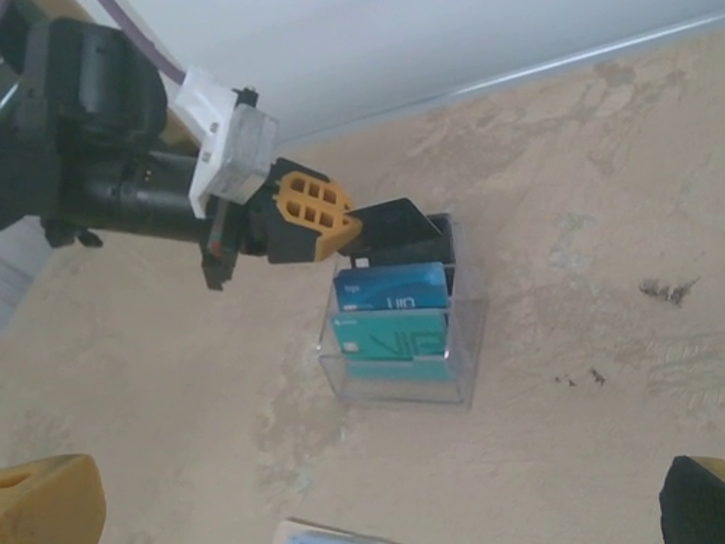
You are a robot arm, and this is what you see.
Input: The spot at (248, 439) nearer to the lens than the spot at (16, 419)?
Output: Yes
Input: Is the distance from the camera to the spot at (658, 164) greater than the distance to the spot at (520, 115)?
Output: No
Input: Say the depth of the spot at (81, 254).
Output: Approximately 0.794 metres
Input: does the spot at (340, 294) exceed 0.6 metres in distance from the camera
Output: No
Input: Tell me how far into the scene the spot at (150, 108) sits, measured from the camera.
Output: Approximately 0.353 metres
